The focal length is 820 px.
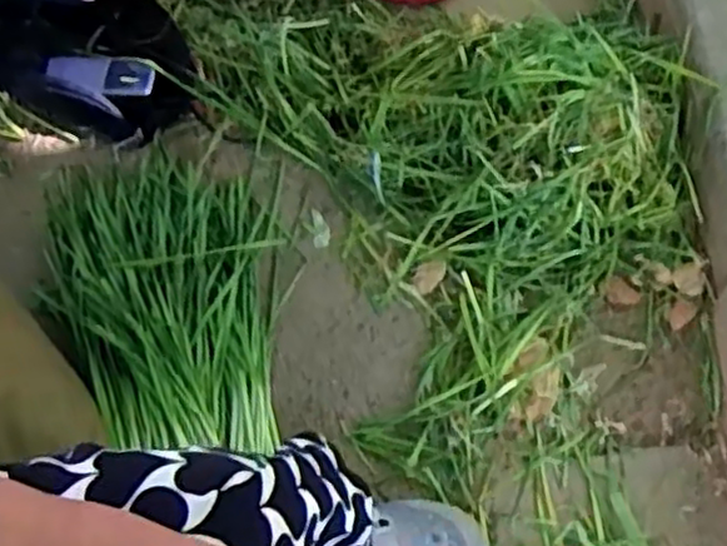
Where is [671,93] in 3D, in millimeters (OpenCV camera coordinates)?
(362, -211, 947)

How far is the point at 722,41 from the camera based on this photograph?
2.903ft

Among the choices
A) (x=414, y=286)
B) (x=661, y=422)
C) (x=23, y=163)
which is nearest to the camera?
(x=661, y=422)

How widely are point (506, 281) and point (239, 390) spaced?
311 mm

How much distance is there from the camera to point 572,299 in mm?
894

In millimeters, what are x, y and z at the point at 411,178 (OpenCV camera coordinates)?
(55, -108, 936)

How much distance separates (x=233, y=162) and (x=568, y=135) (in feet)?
1.314

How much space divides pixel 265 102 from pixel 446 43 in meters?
0.233

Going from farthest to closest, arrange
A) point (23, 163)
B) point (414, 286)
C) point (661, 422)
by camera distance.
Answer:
point (23, 163) → point (414, 286) → point (661, 422)

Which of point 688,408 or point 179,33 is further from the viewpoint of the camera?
point 179,33

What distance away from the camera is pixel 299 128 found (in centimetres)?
100.3

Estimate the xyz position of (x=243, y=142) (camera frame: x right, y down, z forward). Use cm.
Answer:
(-14.5, -15.9, 100.5)

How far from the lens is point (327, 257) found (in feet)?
3.110

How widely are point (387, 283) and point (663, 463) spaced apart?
0.351 metres

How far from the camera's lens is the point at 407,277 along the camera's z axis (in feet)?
3.045

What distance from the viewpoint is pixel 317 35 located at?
42.08 inches

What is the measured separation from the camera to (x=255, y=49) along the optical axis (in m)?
1.042

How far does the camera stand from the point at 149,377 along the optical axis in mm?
827

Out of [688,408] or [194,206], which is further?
[194,206]

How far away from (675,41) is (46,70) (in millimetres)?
737

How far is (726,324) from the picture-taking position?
31.22 inches

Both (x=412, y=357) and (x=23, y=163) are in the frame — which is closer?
(x=412, y=357)

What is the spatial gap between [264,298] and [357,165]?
188mm
